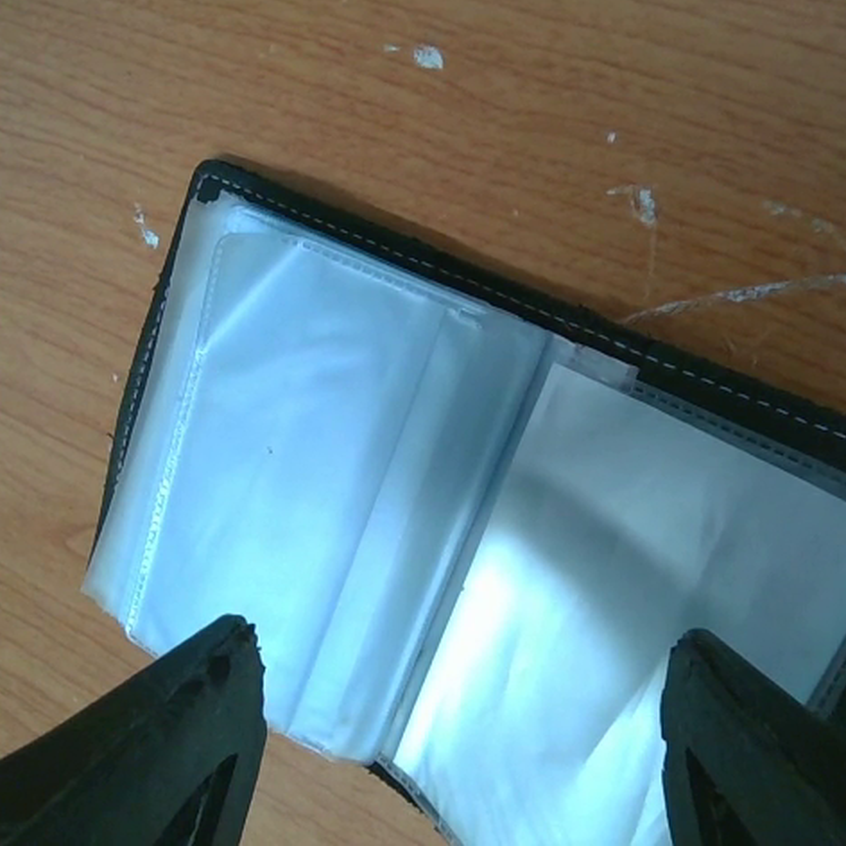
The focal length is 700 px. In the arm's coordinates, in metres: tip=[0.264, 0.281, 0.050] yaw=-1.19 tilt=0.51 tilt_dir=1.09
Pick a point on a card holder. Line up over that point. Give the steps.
Card holder: pixel (470, 497)
Where the gripper would land: (528, 584)
Gap right in the image ≈ -0.011 m
Gap up in the image ≈ 0.014 m
Image right, in the arm's axes = (cos(yaw), sin(yaw)) = (cos(-1.19), sin(-1.19)) = (0.372, -0.928)
Image up, in the arm's axes = (-sin(yaw), cos(yaw)) = (0.928, 0.372)
Move = gap right × image right + gap up × image up = -0.011 × (0.372, -0.928) + 0.014 × (0.928, 0.372) = (0.009, 0.015) m
New position = tip + move = (0.264, 0.281) + (0.009, 0.015) = (0.273, 0.296) m
Distance to move = √(0.009² + 0.015²) = 0.017 m
Lined up before the move (within 0.02 m)? 0.017 < 0.02, so yes
